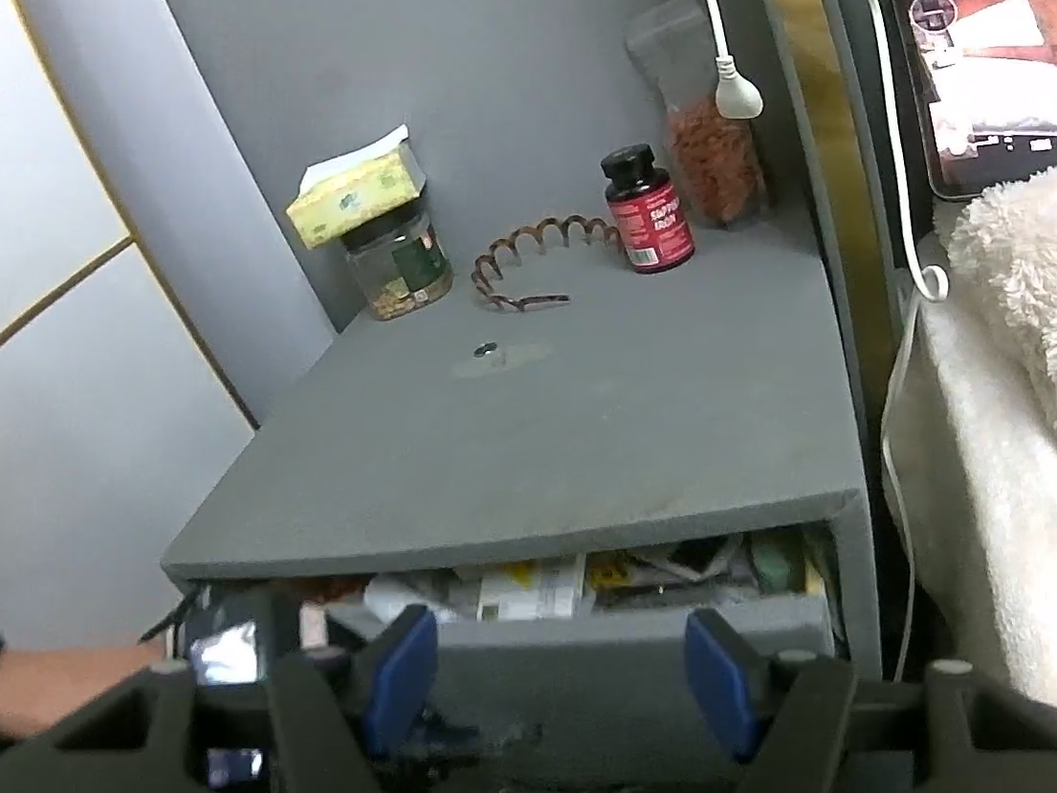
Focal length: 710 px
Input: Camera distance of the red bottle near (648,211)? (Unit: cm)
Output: 50.3 centimeters
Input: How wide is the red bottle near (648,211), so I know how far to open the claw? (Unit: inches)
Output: 2.1 inches
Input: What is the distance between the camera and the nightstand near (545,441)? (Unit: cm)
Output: 42.5 centimeters
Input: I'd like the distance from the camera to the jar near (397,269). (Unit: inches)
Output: 26.1 inches
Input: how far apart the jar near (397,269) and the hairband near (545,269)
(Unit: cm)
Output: 15.0 centimeters
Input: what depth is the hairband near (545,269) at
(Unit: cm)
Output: 63.2 centimeters
